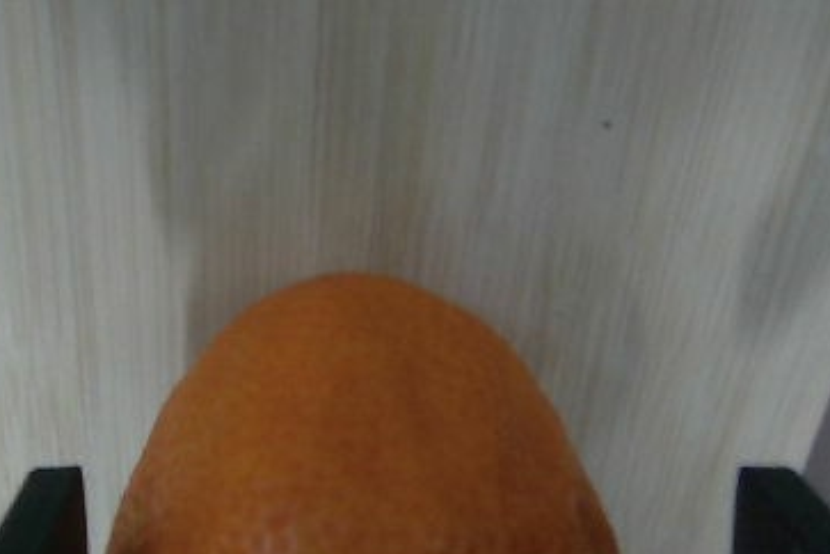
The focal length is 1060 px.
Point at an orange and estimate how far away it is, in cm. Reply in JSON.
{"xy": [360, 509], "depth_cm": 13.1}
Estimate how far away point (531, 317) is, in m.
0.18
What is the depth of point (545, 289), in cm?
17.7
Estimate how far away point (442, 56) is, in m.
0.16
